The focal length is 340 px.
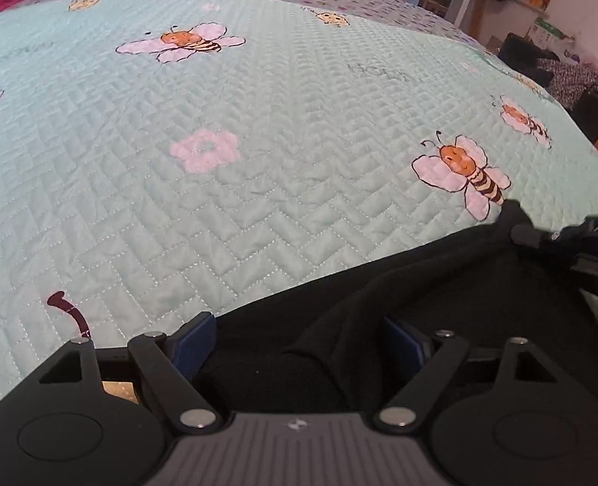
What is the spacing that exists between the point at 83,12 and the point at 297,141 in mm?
616

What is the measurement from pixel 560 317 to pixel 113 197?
32.4cm

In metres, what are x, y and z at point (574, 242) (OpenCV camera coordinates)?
(0.211, 0.001, 0.196)

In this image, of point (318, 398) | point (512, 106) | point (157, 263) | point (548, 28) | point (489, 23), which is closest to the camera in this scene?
point (318, 398)

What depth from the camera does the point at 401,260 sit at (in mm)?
186

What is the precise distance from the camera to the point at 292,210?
21.8 centimetres

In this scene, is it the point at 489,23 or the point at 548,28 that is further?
the point at 489,23

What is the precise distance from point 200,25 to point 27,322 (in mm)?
495

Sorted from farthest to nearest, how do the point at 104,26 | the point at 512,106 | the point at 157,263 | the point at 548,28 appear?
the point at 548,28 → the point at 512,106 → the point at 104,26 → the point at 157,263

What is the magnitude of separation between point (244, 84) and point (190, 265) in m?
0.227

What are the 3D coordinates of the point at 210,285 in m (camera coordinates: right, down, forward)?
(-0.046, 0.022, 0.170)

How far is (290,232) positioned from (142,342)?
0.415ft

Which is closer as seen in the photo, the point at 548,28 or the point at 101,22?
the point at 101,22

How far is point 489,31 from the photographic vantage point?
208.3cm

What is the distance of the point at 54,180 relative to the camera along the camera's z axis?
0.623 feet

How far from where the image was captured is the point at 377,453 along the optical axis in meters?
0.051

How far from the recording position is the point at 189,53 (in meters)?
0.353

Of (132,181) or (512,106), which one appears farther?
(512,106)

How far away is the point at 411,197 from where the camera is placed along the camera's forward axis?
0.253 metres

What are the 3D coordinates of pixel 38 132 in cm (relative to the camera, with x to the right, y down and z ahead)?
(-22.7, -9.5, 21.8)

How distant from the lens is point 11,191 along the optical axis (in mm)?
175

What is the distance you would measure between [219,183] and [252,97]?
0.130 m

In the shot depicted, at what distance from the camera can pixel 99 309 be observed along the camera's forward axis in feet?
0.478
